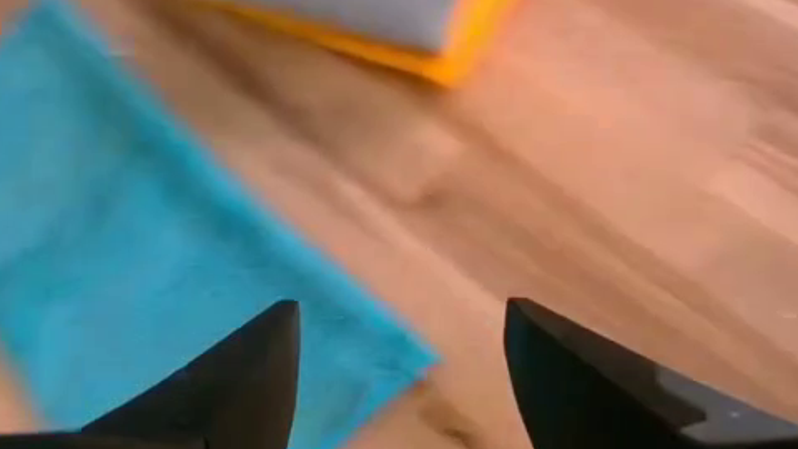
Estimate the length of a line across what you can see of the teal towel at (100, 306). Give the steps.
Actual span ~ 14.0 cm
Edge pixels: (25, 385), (228, 173)
Span in the image = sqrt((228 - 25)**2 + (385 - 173)**2) = 294 px
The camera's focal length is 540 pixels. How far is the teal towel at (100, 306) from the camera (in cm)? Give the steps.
Depth = focal length * actual span / span in the image = 540 * 14.0 / 294 = 25.7 cm
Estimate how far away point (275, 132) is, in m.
0.261
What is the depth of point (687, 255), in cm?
20.9
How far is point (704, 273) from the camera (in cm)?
20.6
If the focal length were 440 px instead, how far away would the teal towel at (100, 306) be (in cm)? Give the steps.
Depth = focal length * actual span / span in the image = 440 * 14.0 / 294 = 21.0 cm
